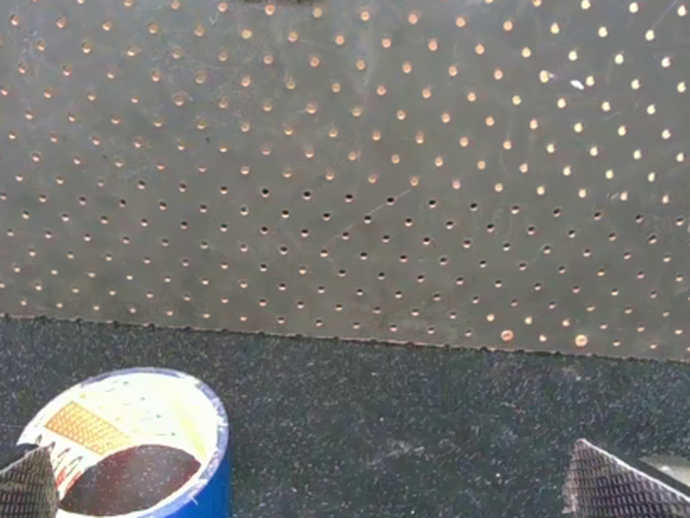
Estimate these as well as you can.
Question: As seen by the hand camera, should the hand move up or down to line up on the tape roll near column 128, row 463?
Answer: down

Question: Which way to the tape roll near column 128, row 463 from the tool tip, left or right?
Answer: left

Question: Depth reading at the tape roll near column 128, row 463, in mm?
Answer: approximately 284 mm

